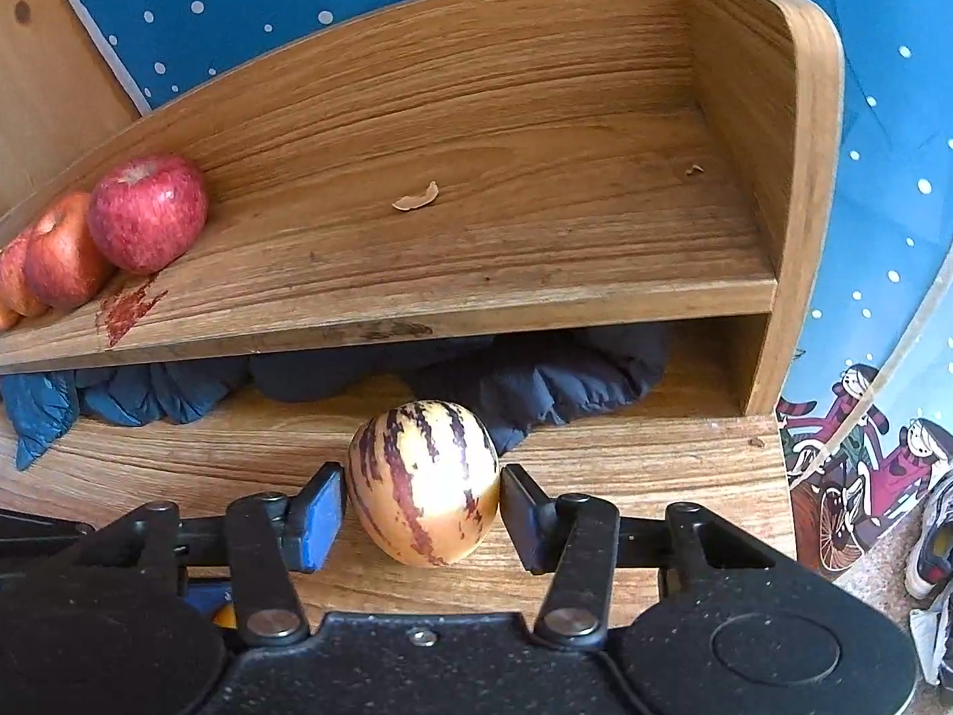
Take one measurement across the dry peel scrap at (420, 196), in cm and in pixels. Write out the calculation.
Actual span ≈ 1.8 cm
Endpoints: (397, 209), (437, 188)
Span in pixels = √((437 − 397)² + (209 − 188)²) = 45 px
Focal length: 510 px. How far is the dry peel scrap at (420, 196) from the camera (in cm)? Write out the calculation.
Distance from the camera = focal length × actual span ÷ span in pixels = 510 × 1.8 ÷ 45 = 20.4 cm
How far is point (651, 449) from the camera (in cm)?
17.0
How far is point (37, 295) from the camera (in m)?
0.25
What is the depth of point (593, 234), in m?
0.15
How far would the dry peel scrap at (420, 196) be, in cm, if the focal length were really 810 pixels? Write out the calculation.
Distance from the camera = focal length × actual span ÷ span in pixels = 810 × 1.8 ÷ 45 = 32.4 cm
